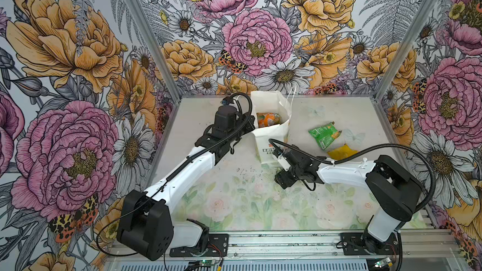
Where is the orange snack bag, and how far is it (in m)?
(264, 119), 0.962 m
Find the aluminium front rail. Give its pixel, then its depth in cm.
(243, 245), 76.9 cm
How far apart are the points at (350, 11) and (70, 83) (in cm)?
103.1
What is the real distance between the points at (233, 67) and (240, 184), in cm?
60.0
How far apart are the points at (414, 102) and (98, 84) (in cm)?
126.9
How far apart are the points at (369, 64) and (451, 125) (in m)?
0.478
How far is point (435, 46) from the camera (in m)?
0.853
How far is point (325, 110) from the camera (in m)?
1.174
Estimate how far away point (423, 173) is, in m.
0.925
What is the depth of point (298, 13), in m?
0.915
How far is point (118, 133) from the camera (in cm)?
79.0
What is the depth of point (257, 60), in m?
1.089
